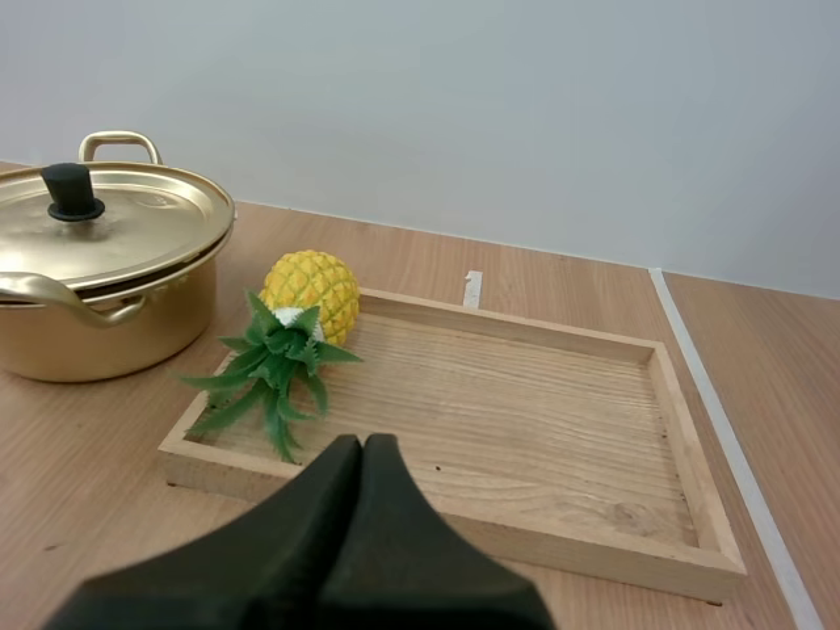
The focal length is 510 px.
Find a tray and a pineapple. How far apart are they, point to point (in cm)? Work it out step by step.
Tray: pixel (525, 420), depth ≈ 29.0 cm
Pineapple: pixel (311, 292), depth ≈ 27.5 cm
Offset in the image plane ≈ 13.9 cm
Depth offset = 29.0 - 27.5 = 1.5 cm
Distance = √(offset in the image plane² + depth offset²) = √(13.9² + 1.5²) = 14.0 cm
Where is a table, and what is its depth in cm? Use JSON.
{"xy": [79, 433], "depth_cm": 25.9}
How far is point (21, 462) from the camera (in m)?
0.243
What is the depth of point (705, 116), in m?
0.391
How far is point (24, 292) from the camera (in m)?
0.211
